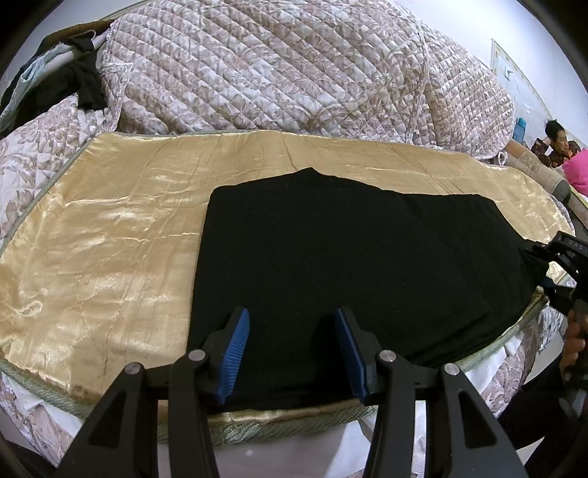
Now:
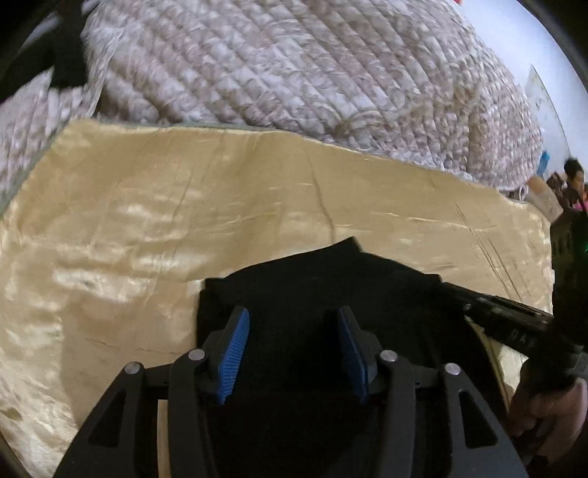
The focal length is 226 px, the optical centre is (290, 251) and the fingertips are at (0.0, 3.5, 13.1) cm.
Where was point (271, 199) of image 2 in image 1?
[256, 163]
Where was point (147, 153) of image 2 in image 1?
[164, 150]
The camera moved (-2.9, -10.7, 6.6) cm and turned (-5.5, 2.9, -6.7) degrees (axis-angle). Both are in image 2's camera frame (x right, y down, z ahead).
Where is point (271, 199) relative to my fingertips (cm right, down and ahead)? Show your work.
Match in image 1: (256, 163)
Lens distortion: too large to triangulate
Depth ≈ 22.1 cm
Right of the camera = (x - centre x) × depth / focal length = (271 - 290) × 22.1 / 226 = -1.9 cm
Down from the camera = (y - centre y) × depth / focal length = (199 - 251) × 22.1 / 226 = -5.1 cm
From the fingertips = (right, down, depth) - fingertips = (-1.9, -5.1, 22.1) - (0.0, 3.5, 13.1) = (-1.9, -8.6, 9.0) cm
Between the fingers? no
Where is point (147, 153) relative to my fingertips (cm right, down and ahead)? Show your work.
Match in image 1: (164, 150)
Lens distortion: too large to triangulate
Depth ≈ 22.9 cm
Right of the camera ≈ -18.5 cm
Down from the camera ≈ -12.7 cm
From the fingertips = (right, down, depth) - fingertips = (-18.5, -12.7, 22.9) - (0.0, 3.5, 13.1) = (-18.5, -16.2, 9.8) cm
Between the fingers? no
